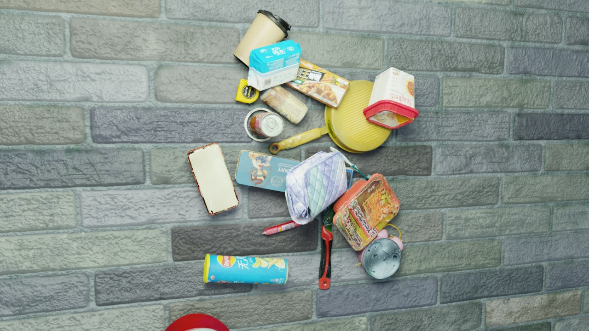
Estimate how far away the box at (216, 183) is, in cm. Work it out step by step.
Edge pixels: (201, 146), (224, 211)
True size parallel to the image plane ≈ 17.0 cm
Size in the image = √((224 − 201)² + (211 − 146)²) = 69 px
Focal length ≈ 420 px
Depth = focal length × true size / size in the image = 420 × 17.0 / 69 = 103.5 cm
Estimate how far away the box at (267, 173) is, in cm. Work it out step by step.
Edge pixels: (240, 151), (299, 163)
True size parallel to the image plane ≈ 15.4 cm
Size in the image = √((299 − 240)² + (163 − 151)²) = 60 px
Depth = focal length × true size / size in the image = 420 × 15.4 / 60 = 107.8 cm
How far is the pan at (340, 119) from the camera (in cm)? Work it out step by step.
Edge pixels: (272, 154), (366, 80)
True size parallel to the image plane ≈ 32.1 cm
Size in the image = √((366 − 272)² + (154 − 80)²) = 120 px
Depth = focal length × true size / size in the image = 420 × 32.1 / 120 = 112.3 cm
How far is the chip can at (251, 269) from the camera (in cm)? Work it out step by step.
Edge pixels: (203, 268), (288, 270)
True size parallel to the image plane ≈ 21.9 cm
Size in the image = √((288 − 203)² + (270 − 268)²) = 85 px
Depth = focal length × true size / size in the image = 420 × 21.9 / 85 = 108.2 cm
